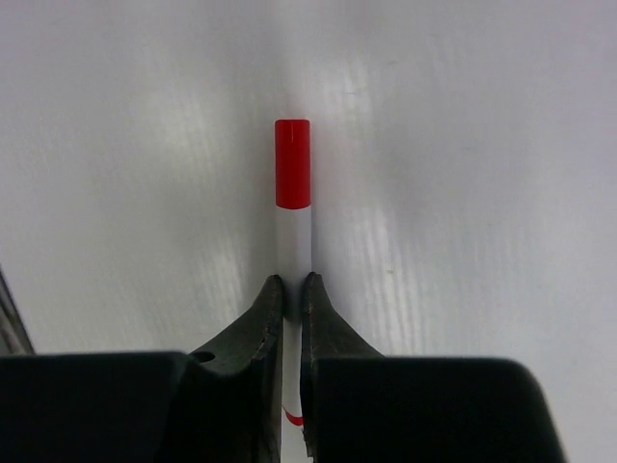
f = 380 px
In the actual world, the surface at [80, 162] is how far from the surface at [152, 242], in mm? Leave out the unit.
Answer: 38
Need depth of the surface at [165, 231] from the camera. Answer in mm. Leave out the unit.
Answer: 145
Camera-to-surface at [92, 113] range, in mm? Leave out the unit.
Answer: 134
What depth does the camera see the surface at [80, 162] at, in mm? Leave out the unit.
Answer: 138
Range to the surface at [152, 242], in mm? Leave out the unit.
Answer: 146
